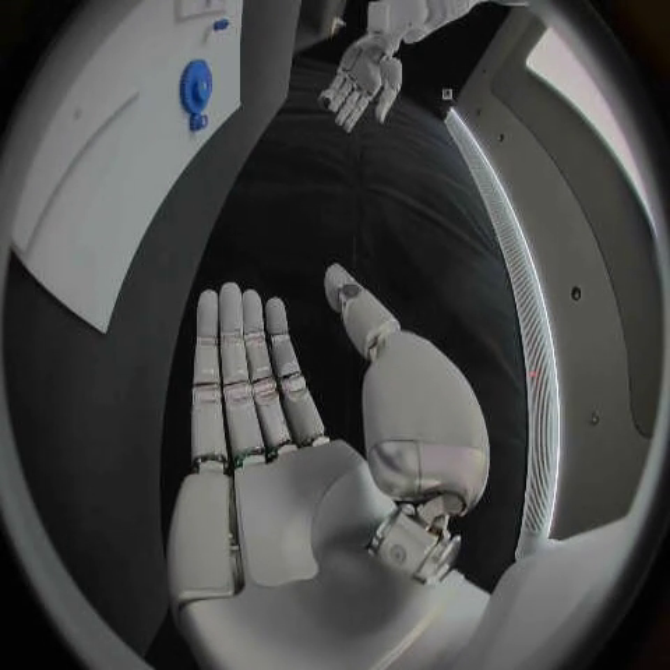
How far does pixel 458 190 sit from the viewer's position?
1023 millimetres

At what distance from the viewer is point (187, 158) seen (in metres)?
0.166

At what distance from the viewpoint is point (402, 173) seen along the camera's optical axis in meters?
0.892

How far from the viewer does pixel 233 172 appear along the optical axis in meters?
0.318

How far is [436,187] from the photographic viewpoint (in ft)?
3.088

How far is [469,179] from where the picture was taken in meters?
1.173

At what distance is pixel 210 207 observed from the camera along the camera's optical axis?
0.270m

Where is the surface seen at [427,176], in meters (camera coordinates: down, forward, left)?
(-0.824, 0.957, -0.639)

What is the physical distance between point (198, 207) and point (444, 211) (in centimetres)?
116.7

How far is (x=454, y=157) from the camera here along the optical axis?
4.036ft

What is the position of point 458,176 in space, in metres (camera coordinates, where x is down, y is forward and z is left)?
(-1.035, 1.107, -1.054)

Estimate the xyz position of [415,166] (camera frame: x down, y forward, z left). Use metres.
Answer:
(-0.872, 0.957, -0.556)

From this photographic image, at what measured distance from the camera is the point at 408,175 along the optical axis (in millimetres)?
903
